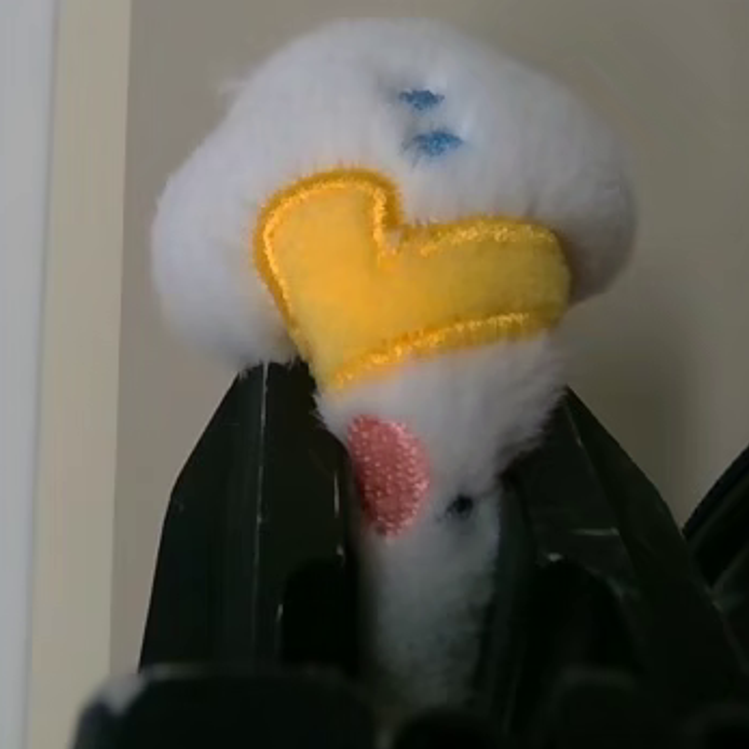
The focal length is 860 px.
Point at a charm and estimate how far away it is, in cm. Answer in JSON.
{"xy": [400, 227], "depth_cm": 6.7}
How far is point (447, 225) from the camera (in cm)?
6.7
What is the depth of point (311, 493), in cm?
6.1
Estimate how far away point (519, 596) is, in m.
0.061
